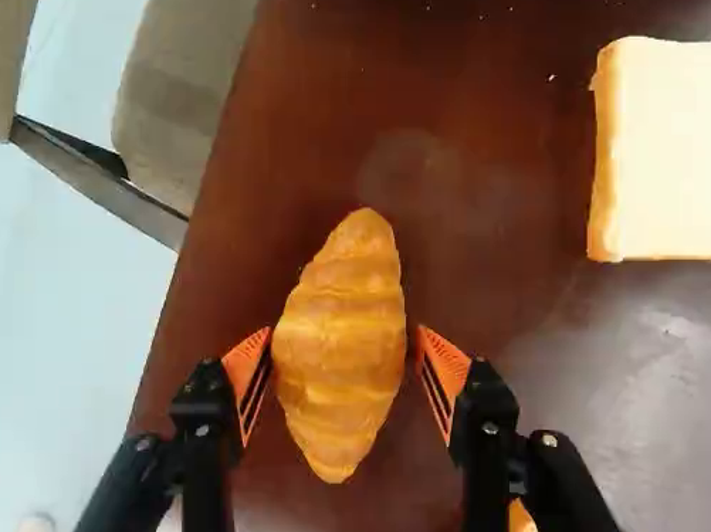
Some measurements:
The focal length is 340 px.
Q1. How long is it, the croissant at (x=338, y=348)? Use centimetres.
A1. 13cm

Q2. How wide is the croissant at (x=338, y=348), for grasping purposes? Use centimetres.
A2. 6cm

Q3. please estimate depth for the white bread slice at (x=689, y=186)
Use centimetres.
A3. 17cm

